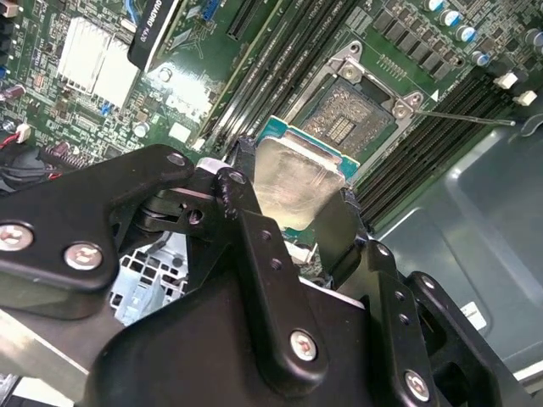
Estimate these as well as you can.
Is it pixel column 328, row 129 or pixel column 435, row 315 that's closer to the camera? pixel column 435, row 315
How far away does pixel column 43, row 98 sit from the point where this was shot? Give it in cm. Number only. 23.4
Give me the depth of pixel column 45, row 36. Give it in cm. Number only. 21.1
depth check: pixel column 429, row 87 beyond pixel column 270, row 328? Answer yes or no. yes
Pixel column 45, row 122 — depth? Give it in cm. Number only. 24.5
